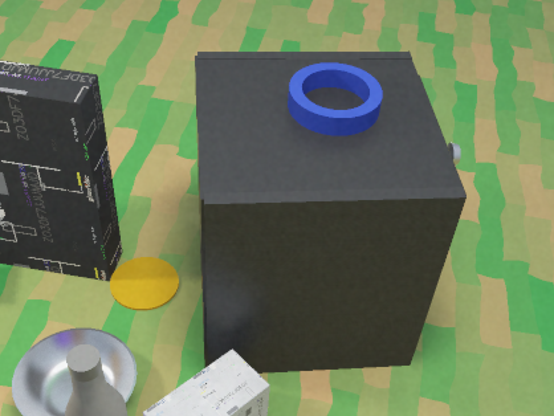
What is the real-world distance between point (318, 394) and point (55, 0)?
1053mm

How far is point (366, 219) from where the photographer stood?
2.485 feet

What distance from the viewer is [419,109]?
0.85 metres

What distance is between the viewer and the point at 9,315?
98.1 cm

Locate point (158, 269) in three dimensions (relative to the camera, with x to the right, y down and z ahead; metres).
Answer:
(-0.168, 0.088, 1.048)

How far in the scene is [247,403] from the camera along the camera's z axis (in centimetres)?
82.1

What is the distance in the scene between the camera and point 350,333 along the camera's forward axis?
89.5 centimetres

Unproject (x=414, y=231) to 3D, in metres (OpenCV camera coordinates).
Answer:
(0.144, 0.025, 0.777)

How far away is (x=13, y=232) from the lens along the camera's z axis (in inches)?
39.04

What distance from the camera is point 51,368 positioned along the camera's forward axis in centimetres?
91.6

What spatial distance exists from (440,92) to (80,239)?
2.483 ft

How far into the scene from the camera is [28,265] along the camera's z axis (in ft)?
3.40
